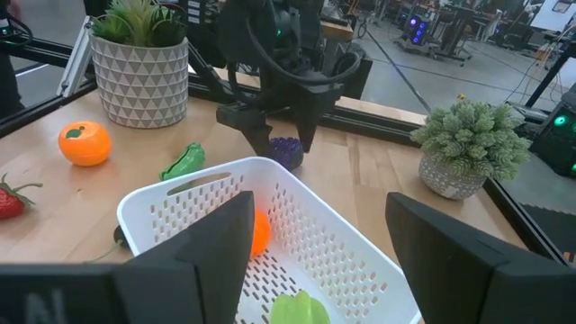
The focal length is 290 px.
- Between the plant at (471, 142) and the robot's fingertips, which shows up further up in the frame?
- In the frame, the plant at (471, 142) appears further up.
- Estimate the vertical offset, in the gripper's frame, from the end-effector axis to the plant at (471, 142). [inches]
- The up/down move of the end effector in its own frame that lines it up with the plant at (471, 142) is 2.4 inches down.
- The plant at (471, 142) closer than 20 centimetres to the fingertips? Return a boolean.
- False
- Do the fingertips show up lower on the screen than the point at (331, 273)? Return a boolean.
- False.
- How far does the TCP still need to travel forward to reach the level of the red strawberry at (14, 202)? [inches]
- 5.7 inches.
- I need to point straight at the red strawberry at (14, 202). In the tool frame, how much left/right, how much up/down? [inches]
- Move the gripper 10.6 inches left and 3.1 inches down.
